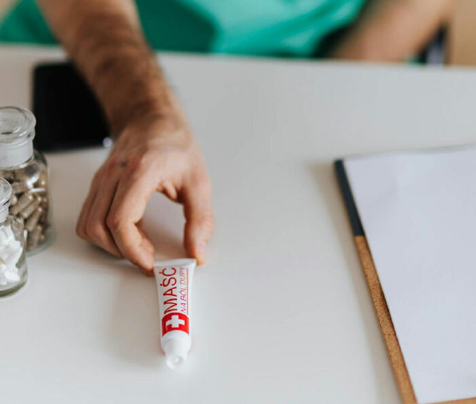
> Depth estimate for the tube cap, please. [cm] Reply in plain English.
Around 71.2 cm.
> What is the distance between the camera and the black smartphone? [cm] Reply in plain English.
About 93.2 cm.
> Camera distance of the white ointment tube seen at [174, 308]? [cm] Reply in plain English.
Its depth is about 73.8 cm.
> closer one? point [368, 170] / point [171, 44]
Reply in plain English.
Point [368, 170] is closest.
